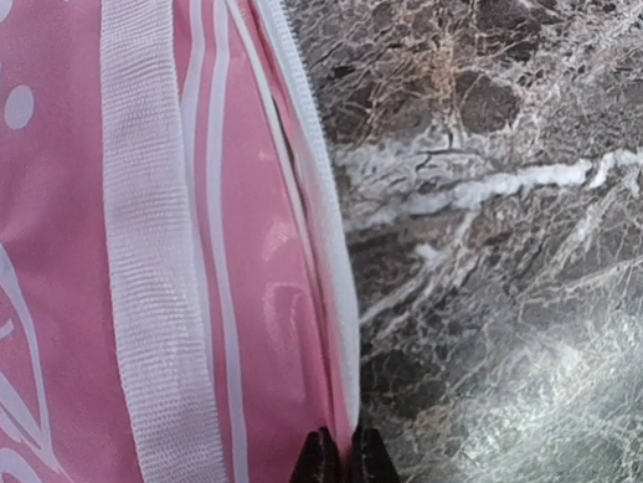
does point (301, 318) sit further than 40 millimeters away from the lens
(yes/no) yes
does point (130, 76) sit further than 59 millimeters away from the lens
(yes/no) yes
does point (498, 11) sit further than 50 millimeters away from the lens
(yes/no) yes
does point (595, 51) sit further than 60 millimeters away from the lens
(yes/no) yes
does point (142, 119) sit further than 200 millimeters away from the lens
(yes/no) no
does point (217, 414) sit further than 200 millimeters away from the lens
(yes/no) no
